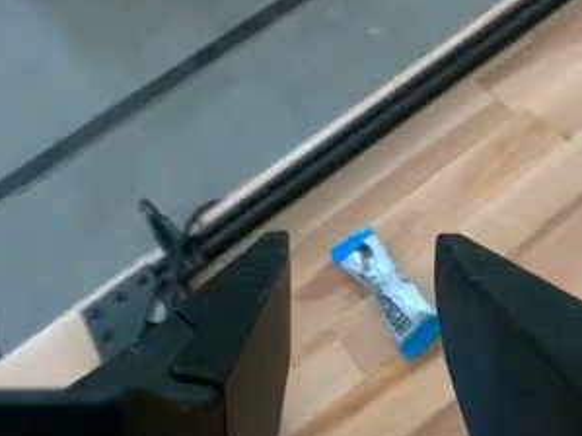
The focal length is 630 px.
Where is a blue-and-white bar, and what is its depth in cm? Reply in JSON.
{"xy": [384, 292], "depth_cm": 41.5}
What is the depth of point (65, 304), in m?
1.506
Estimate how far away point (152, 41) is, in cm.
195.5
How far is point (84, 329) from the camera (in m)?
0.467
